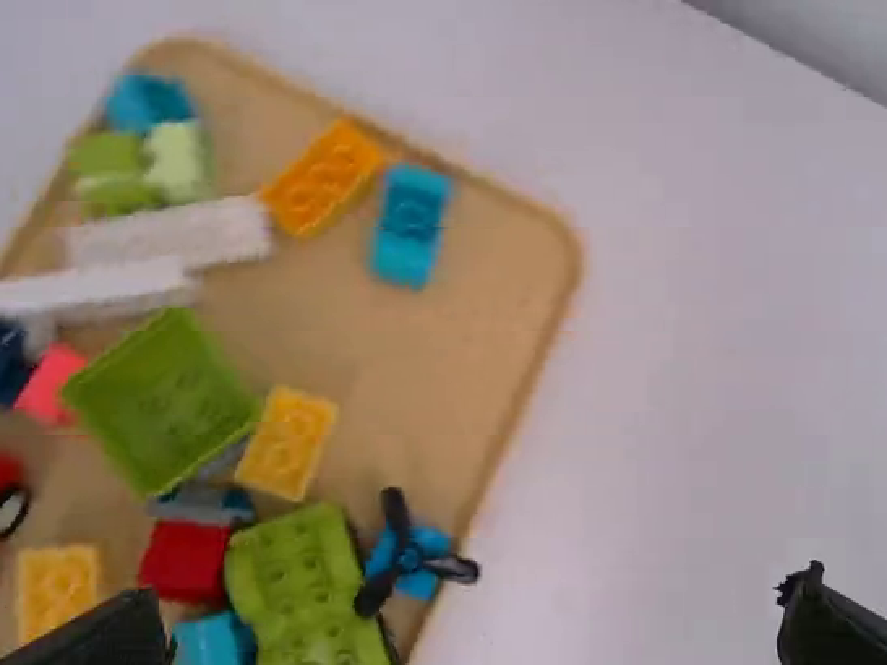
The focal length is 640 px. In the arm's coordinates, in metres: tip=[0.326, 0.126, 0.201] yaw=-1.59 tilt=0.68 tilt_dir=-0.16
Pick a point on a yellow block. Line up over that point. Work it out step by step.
Yellow block: at (287, 443)
Where the gripper would land: (423, 559)
Gap right in the image ≈ -0.065 m
Gap up in the image ≈ 0.054 m
Image right, in the arm's axes = (cos(yaw), sin(yaw)) = (cos(-1.59), sin(-1.59)) = (-0.019, -1.000)
Image up, in the arm's axes = (-sin(yaw), cos(yaw)) = (1.000, -0.019)
Move = gap right · image right + gap up · image up = -0.065 · (-0.019, -1.000) + 0.054 · (1.000, -0.019) = (0.055, 0.064) m
Goal = tip + move = (0.326, 0.126) + (0.055, 0.064) = (0.381, 0.190) m
Distance to move = √(0.055² + 0.064²) = 0.084 m
Lined up to begin with (within 0.02 m)? 0.084 ≥ 0.02, so no
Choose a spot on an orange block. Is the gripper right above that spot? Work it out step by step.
Orange block: at (323, 177)
Where the gripper would land: (423, 559)
Gap right in the image ≈ -0.054 m
Gap up in the image ≈ 0.190 m
Image right, in the arm's axes = (cos(yaw), sin(yaw)) = (cos(-1.59), sin(-1.59)) = (-0.019, -1.000)
Image up, in the arm's axes = (-sin(yaw), cos(yaw)) = (1.000, -0.019)
Move = gap right · image right + gap up · image up = -0.054 · (-0.019, -1.000) + 0.190 · (1.000, -0.019) = (0.191, 0.050) m
Goal = tip + move = (0.326, 0.126) + (0.191, 0.050) = (0.517, 0.176) m
Distance to move = √(0.191² + 0.050²) = 0.197 m
Lined up (within 0.02 m)? 0.197 ≥ 0.02, so no
